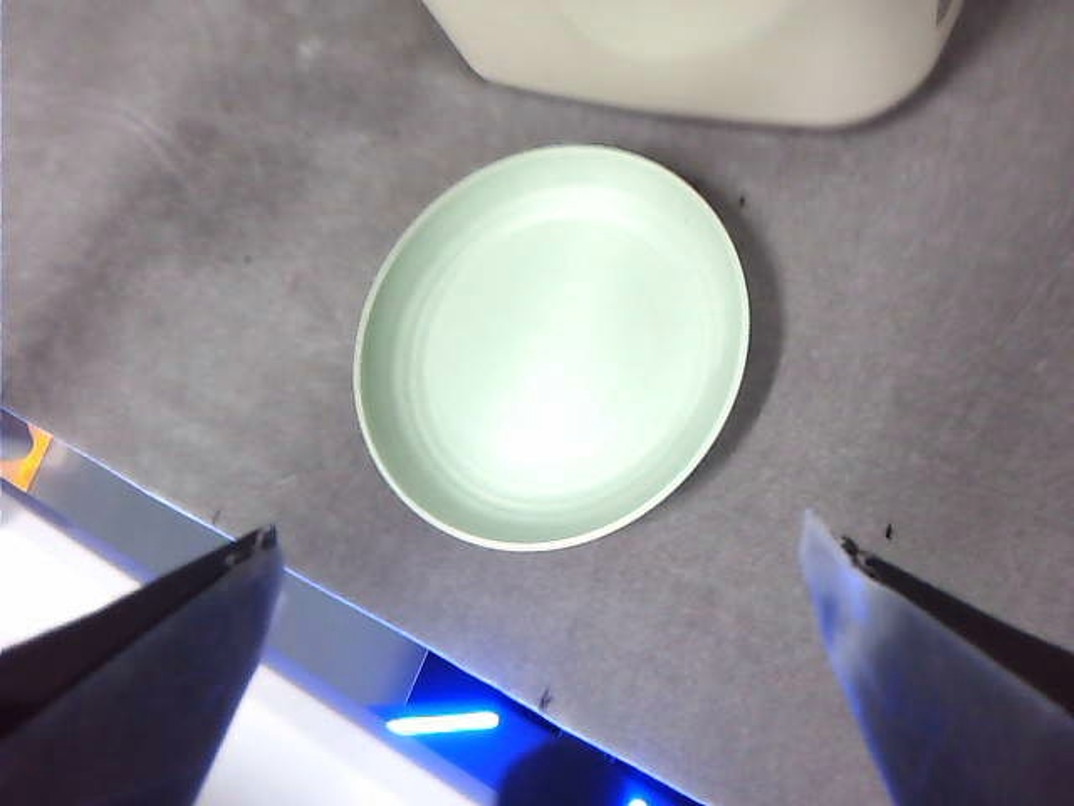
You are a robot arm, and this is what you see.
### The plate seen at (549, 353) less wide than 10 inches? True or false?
true

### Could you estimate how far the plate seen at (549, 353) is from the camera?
378 millimeters

